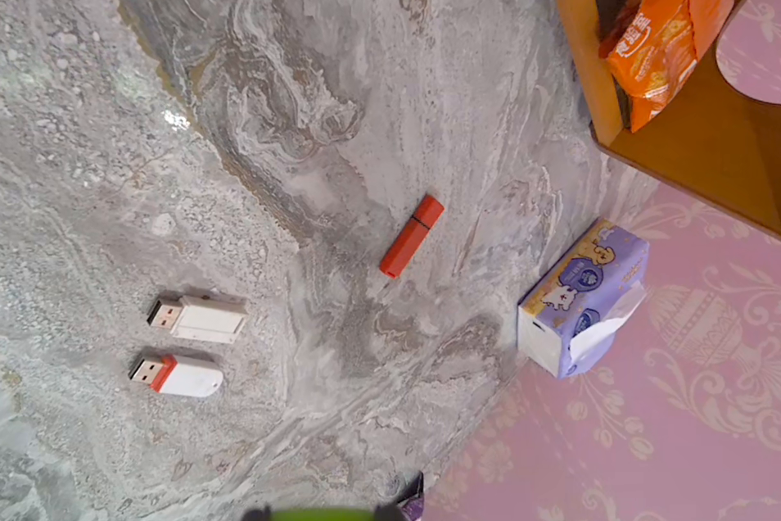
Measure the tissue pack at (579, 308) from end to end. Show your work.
Real size ≈ 16.0 cm
Edges: (532, 361), (642, 239)
Size in pixels = √((642 − 532)² + (361 − 239)²) = 164 px
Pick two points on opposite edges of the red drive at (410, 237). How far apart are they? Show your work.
Real size ≈ 5.5 cm
Edges: (386, 274), (437, 199)
Size in pixels = √((437 − 386)² + (274 − 199)²) = 91 px
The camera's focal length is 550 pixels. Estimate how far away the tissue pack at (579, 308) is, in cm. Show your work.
Distance from the camera = focal length × real size / size in pixels = 550 × 16.0 / 164 = 53.7 cm
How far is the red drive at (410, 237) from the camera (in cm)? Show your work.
Distance from the camera = focal length × real size / size in pixels = 550 × 5.5 / 91 = 33.2 cm
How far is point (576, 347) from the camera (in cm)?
53.4
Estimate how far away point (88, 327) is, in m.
0.235
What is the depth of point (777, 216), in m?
0.366
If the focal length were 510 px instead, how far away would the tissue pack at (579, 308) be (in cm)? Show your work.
Distance from the camera = focal length × real size / size in pixels = 510 × 16.0 / 164 = 49.8 cm
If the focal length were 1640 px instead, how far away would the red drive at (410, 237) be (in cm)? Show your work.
Distance from the camera = focal length × real size / size in pixels = 1640 × 5.5 / 91 = 99.1 cm
